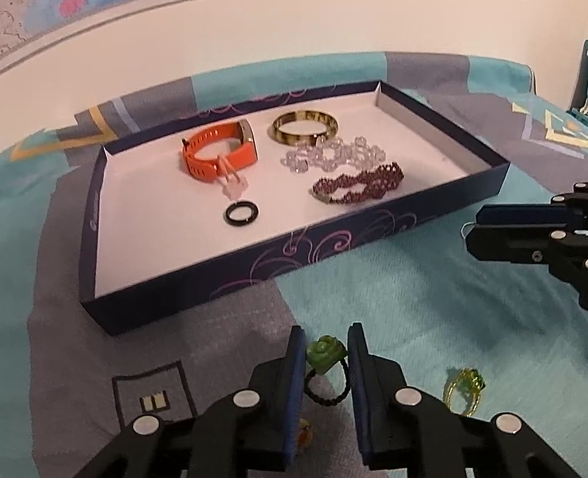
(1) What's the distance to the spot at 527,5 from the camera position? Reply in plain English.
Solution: Depth: 38.5 centimeters.
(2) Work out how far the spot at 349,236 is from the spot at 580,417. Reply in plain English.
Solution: roughly 16.9 centimeters
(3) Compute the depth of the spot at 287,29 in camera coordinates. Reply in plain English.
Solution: It's 33.9 centimeters away.
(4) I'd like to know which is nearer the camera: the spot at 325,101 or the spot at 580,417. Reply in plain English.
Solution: the spot at 580,417
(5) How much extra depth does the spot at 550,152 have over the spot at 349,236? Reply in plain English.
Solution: My estimate is 9.7 centimeters.
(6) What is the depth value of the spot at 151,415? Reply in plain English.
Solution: Estimated at 7.0 centimeters.
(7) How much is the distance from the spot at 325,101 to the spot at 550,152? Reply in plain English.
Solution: roughly 26.3 centimeters
